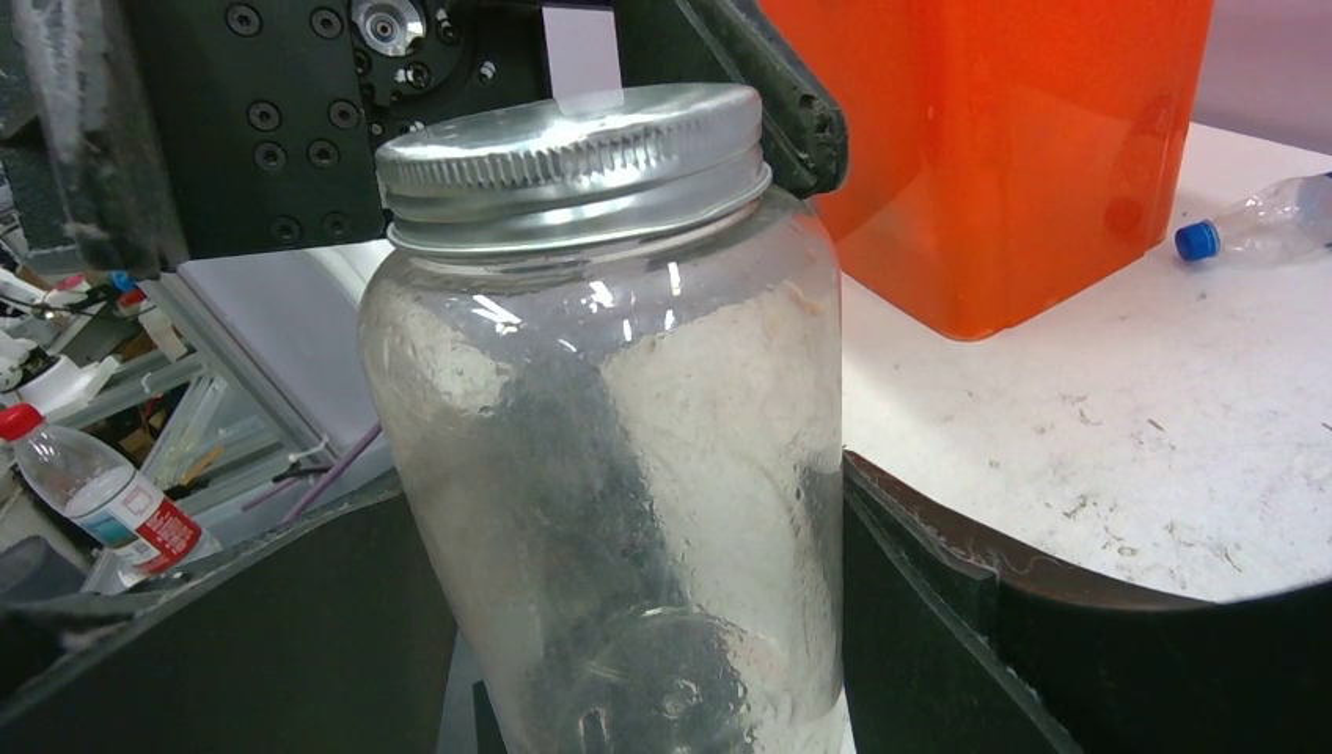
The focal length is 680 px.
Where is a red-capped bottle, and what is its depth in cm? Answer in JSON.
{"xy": [102, 495], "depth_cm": 60.8}
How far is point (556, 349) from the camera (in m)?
0.077
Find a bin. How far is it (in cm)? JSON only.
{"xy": [1007, 142], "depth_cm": 47.6}
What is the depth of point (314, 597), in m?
0.076
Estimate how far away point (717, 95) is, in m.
0.083
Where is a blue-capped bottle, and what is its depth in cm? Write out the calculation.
Pixel: (1257, 220)
Opposite edges: (1250, 196), (1261, 262)
Apparent span = sqrt((1261 - 1250)^2 + (262 - 196)^2) = 67 px
Physical span ≈ 5.5 cm
Depth = focal length * physical span / apparent span = 680 * 5.5 / 67 = 55.8 cm
